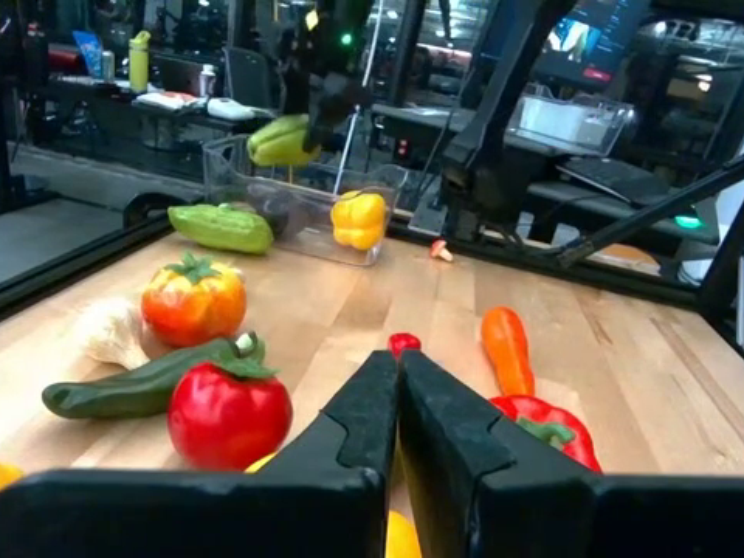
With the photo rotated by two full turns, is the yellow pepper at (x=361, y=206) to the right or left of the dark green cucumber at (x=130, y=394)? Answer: right
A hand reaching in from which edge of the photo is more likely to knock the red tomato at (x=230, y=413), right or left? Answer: left
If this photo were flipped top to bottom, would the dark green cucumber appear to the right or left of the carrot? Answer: left
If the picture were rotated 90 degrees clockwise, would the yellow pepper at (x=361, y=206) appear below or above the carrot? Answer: above
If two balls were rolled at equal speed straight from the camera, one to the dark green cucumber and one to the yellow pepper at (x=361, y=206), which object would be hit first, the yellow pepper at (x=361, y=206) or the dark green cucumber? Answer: the dark green cucumber
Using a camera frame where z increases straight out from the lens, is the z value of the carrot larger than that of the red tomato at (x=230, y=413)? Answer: yes
